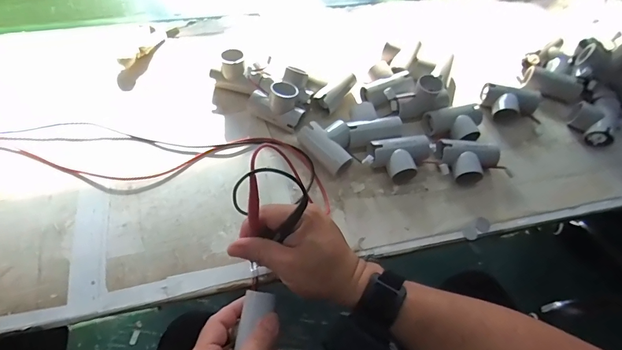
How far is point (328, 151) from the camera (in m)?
0.458
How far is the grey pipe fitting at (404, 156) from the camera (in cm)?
47.0
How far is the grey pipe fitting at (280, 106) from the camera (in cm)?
48.9
